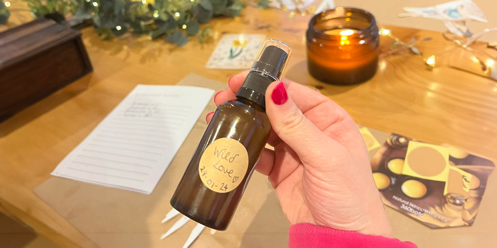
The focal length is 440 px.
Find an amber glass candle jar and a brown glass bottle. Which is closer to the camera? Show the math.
Amber glass candle jar: at (342, 45), depth ~ 43.2 cm
Brown glass bottle: at (234, 139), depth ~ 29.1 cm
Comparison: 29.1 < 43.2
Closer: brown glass bottle
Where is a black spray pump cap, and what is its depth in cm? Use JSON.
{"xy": [265, 70], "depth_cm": 30.6}
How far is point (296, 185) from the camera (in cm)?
36.2
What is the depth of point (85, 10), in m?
0.59
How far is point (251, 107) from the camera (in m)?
0.30
